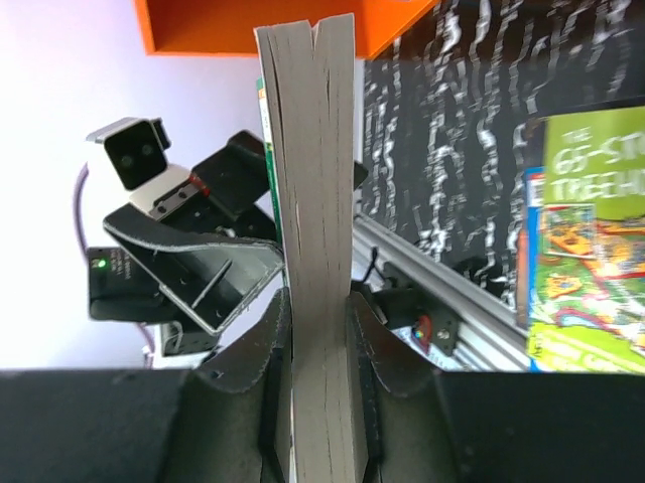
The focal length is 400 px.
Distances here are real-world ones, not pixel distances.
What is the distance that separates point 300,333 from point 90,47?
2.235 feet

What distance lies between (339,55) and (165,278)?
0.18m

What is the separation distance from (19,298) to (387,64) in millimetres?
752

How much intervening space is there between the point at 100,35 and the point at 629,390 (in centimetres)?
76.2

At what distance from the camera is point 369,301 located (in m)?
0.55

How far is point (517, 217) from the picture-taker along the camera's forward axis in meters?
0.41

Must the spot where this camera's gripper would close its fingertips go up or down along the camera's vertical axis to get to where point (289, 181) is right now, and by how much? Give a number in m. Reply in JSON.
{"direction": "up", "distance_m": 0.038}

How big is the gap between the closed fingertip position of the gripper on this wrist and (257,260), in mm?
69

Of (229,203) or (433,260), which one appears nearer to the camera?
(229,203)

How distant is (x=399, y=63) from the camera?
22.69 inches

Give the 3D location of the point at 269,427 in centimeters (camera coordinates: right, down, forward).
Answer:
(-1.2, 3.8, 8.2)

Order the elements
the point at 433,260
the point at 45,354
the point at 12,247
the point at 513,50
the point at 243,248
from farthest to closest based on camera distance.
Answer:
the point at 45,354 → the point at 12,247 → the point at 433,260 → the point at 513,50 → the point at 243,248

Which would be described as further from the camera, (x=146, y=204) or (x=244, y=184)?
(x=244, y=184)

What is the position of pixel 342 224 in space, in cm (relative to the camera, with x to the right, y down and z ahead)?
(0.5, -0.6, 12.1)

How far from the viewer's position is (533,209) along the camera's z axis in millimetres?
341

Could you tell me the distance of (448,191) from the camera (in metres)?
0.51

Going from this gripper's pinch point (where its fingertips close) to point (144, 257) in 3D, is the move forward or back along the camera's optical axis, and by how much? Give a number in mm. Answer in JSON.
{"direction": "forward", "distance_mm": 92}

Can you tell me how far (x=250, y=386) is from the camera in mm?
64

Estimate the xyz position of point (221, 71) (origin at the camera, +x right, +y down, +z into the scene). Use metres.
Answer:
(-0.183, -0.302, 0.681)

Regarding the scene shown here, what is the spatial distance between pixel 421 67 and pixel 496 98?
0.15 meters

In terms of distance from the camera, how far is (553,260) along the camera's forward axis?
0.30 meters

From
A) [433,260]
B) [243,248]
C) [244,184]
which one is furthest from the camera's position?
[433,260]

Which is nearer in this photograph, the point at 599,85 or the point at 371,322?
the point at 371,322

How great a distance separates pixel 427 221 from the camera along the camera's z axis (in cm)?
56.7

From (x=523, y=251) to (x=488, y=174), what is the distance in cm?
10.9

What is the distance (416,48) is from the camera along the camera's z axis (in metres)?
0.53

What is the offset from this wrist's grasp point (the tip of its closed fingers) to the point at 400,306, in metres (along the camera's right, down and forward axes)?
(0.111, 0.070, 0.433)
